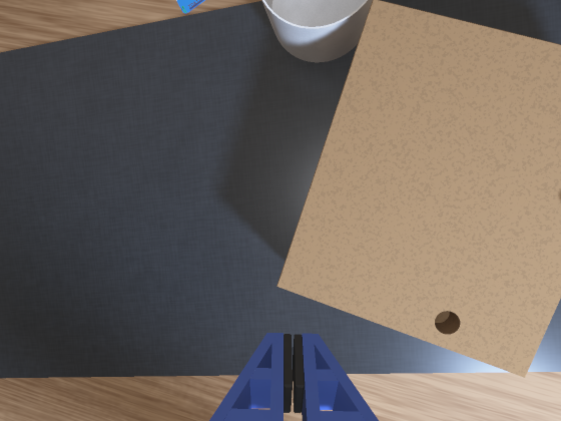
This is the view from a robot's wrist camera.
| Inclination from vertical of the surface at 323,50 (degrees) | 1 degree |
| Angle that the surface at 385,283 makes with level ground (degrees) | 0 degrees |
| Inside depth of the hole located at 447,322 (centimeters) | 2 cm |
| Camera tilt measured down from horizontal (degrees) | 81 degrees |
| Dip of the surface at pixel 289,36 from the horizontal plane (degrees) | 89 degrees |
